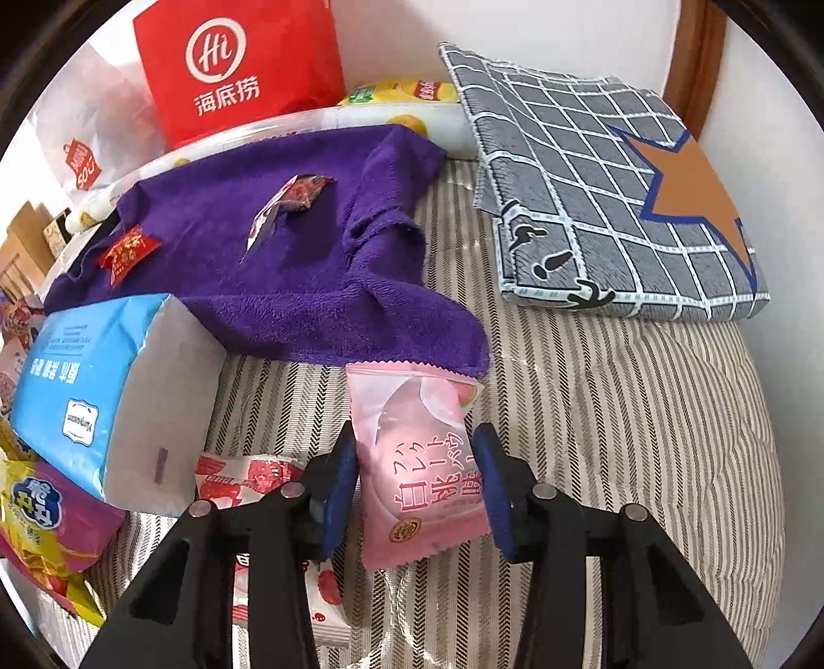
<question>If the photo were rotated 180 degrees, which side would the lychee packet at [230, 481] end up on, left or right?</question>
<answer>right</answer>
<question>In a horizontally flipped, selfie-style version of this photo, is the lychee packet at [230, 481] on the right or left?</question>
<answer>right</answer>
